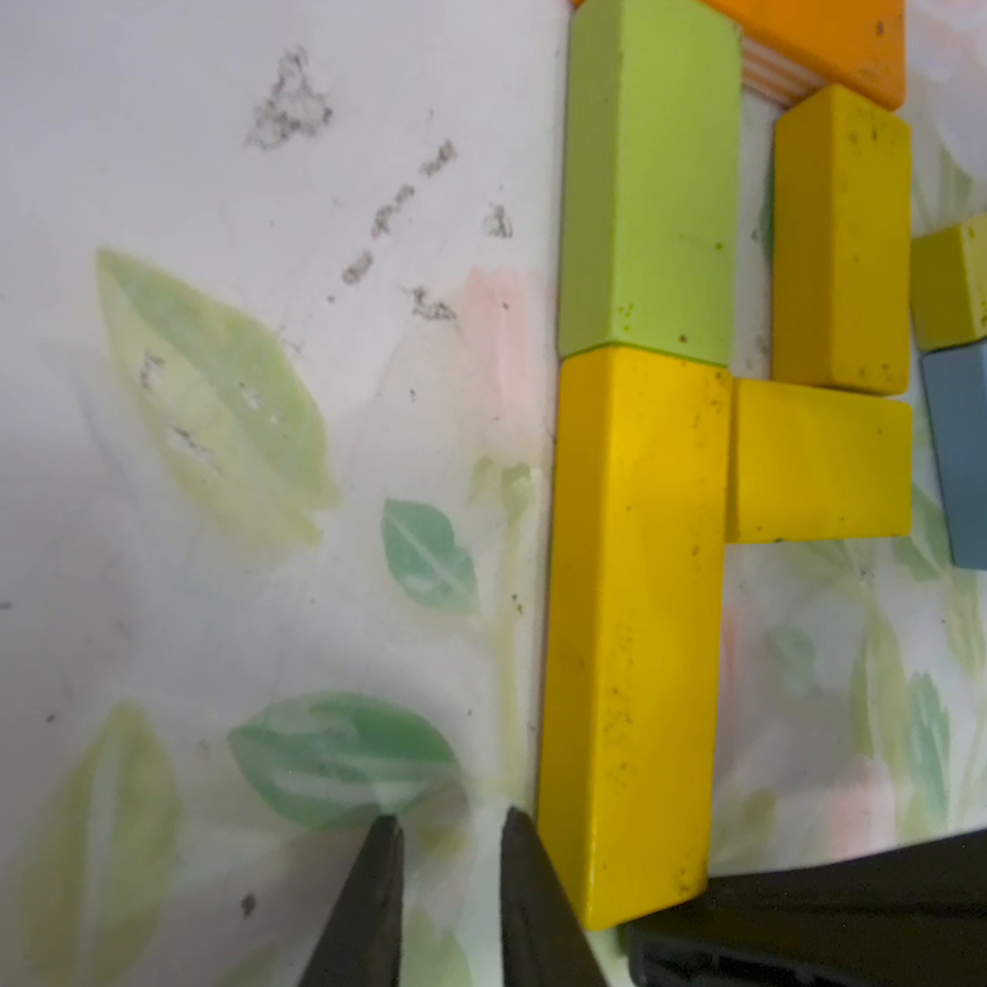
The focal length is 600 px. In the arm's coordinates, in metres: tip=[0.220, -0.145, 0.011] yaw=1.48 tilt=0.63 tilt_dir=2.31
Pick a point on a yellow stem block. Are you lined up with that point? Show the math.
Yellow stem block: at (631, 632)
Spot straight below the gripper: (440, 831)
Gap right in the picture ≈ 0.029 m
Gap up in the picture ≈ 0.031 m
Picture right, in the arm's axes = (cos(yaw), sin(yaw)) = (cos(1.48), sin(1.48)) = (0.091, 0.996)
Picture up, in the arm's axes = (-sin(yaw), cos(yaw)) = (-0.996, 0.091)
Move = gap right * picture right + gap up * picture up = 0.029 * (0.091, 0.996) + 0.031 * (-0.996, 0.091) = (-0.028, 0.032) m
Target = tip + move = (0.220, -0.145) + (-0.028, 0.032) = (0.192, -0.113) m
Distance to move = sqrt((-0.028)^2 + 0.032^2) = 0.043 m
Lined up (within 0.02 m)? 0.043 >= 0.02, so no
